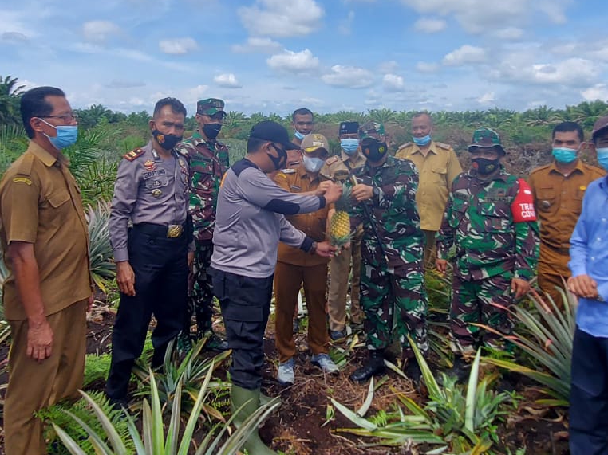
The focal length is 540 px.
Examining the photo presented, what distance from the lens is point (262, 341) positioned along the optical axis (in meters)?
3.61

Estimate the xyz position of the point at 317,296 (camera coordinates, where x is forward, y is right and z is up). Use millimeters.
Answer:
(4634, 96, -538)

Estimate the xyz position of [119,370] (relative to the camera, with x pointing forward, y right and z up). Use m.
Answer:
(3.89, -1.30, -0.97)

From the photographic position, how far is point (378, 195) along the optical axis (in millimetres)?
4411

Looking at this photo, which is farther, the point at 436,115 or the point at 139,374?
the point at 436,115

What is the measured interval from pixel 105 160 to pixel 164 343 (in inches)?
263

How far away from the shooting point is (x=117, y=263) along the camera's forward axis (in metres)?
3.66

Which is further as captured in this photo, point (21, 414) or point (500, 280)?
point (500, 280)

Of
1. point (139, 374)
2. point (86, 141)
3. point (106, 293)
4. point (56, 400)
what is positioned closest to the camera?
point (56, 400)

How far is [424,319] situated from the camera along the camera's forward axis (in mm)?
4463

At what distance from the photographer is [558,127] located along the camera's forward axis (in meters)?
4.45

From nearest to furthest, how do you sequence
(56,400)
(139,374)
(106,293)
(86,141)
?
(56,400) < (139,374) < (106,293) < (86,141)

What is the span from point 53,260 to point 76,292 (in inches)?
10.0

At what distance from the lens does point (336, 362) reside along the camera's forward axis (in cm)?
479

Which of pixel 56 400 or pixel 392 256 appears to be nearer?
pixel 56 400

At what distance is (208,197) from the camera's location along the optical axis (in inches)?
194

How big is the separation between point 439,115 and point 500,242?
21.5m

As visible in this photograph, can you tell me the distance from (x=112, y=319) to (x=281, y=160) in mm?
3063

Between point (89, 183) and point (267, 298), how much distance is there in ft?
19.6

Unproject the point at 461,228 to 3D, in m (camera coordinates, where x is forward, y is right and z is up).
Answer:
(4.33, 1.22, 0.02)

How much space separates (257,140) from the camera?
357 centimetres

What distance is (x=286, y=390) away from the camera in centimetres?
438

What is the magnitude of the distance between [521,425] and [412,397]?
751 millimetres
